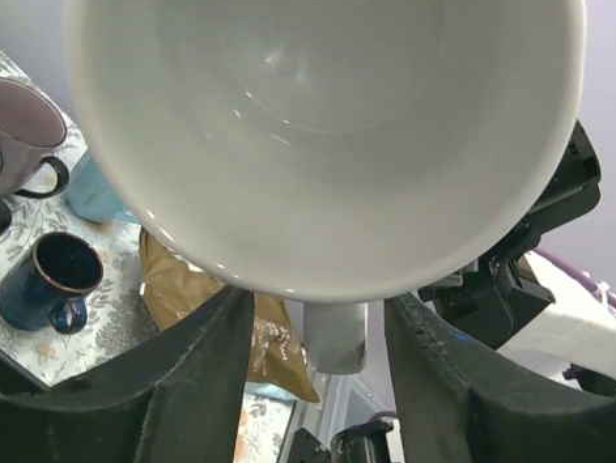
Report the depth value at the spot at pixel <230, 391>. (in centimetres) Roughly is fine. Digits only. 12
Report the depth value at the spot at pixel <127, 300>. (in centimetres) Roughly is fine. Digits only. 58
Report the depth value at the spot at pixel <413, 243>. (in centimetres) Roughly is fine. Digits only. 11
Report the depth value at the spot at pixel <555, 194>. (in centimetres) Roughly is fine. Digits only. 28
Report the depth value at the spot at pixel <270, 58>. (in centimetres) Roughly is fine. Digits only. 13
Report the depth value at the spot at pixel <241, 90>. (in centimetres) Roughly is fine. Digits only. 13
